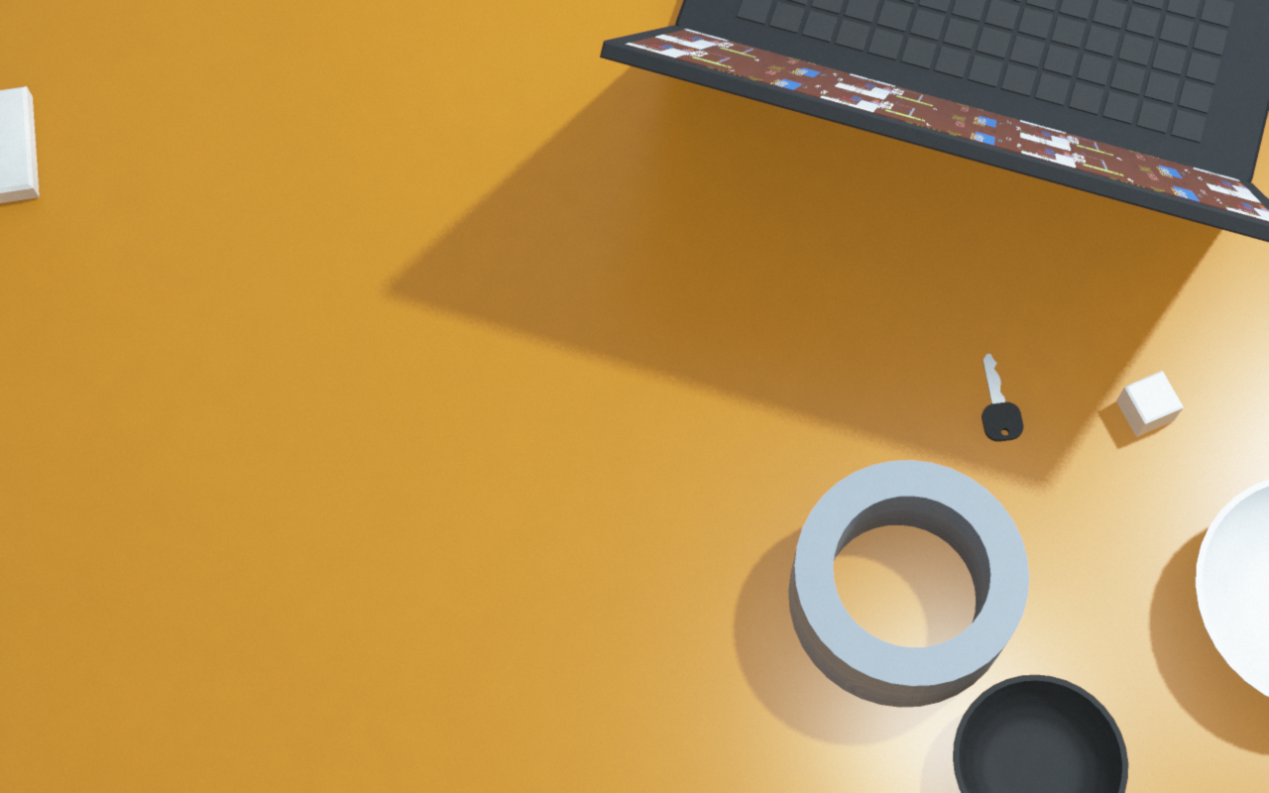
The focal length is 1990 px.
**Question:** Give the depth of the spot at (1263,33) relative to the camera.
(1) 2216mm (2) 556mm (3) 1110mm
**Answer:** 3

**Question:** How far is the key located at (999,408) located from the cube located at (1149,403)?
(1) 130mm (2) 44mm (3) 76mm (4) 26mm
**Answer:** 3

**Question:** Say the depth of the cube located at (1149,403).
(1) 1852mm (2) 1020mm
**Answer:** 2

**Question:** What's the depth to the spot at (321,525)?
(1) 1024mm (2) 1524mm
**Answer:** 1

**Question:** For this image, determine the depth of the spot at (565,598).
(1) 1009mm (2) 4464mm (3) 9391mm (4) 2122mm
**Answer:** 1

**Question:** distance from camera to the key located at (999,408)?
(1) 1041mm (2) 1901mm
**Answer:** 1

